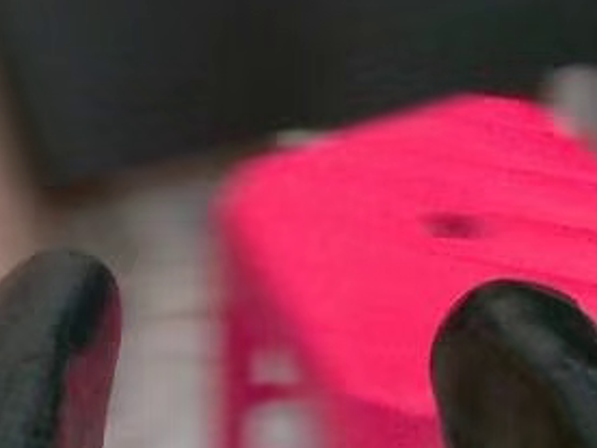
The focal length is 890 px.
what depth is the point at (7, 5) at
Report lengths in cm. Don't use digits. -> Eighty-five centimetres
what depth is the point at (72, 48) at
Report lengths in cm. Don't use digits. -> Eighty-nine centimetres
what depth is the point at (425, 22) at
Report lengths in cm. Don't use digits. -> Ninety-nine centimetres
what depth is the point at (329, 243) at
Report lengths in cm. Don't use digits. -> Fifty-seven centimetres
